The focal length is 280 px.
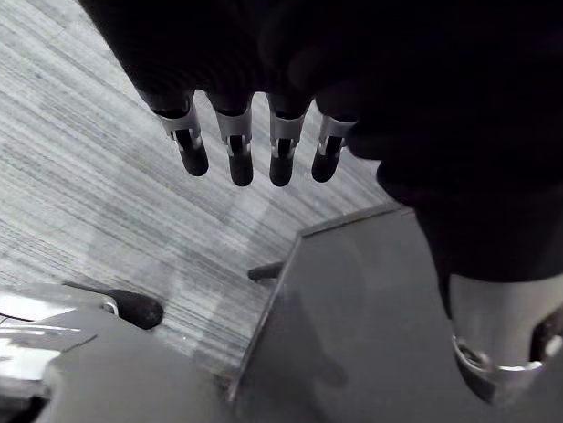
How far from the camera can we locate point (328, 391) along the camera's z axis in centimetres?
23.8

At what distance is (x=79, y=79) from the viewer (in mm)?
591

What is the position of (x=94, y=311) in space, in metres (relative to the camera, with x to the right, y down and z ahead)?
(-0.161, 0.087, 0.241)

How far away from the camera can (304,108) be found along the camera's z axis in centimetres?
10.2

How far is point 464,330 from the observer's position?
0.068 m

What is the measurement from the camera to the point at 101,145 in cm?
58.8

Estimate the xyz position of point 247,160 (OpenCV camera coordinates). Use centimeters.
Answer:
(-2.0, -3.0, 16.6)

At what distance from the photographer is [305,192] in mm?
803

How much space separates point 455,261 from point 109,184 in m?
0.655

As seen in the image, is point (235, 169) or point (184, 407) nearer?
point (184, 407)

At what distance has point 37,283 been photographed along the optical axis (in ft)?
1.657

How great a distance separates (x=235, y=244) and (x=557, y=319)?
65.2 centimetres

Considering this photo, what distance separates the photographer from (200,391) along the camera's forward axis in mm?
162

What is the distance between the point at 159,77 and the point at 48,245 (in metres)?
0.601

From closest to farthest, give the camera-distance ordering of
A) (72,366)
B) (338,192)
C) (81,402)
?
(81,402), (72,366), (338,192)

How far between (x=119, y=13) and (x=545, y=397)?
21.9cm

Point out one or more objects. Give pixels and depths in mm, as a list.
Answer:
- floor (84, 194): 560 mm

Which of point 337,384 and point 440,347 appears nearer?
point 440,347
